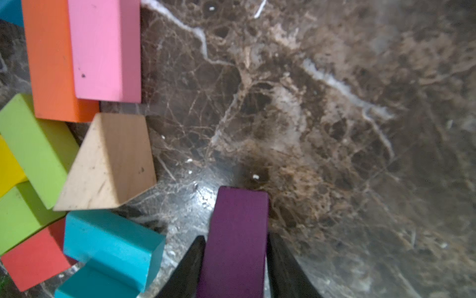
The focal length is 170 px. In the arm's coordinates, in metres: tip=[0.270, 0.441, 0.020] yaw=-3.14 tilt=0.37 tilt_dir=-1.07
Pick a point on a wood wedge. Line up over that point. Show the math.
Wood wedge: at (110, 163)
Going straight down, the gripper lands at: (238, 243)
Error right in the image ≈ -0.055 m
Error up in the image ≈ 0.046 m
Image right, in the arm's axes = (cos(yaw), sin(yaw)) = (cos(-3.14), sin(-3.14)) = (-1.000, -0.002)
Image up, in the arm's axes = (-sin(yaw), cos(yaw)) = (0.002, -1.000)
Move = error right × image right + error up × image up = -0.055 × (-1.000, -0.002) + 0.046 × (0.002, -1.000) = (0.055, -0.046) m
Target = tip + move = (0.270, 0.441) + (0.055, -0.046) = (0.325, 0.395) m
Distance to move = √(0.055² + (-0.046)²) = 0.072 m
Lined up to begin with (within 0.02 m)? 0.072 ≥ 0.02, so no
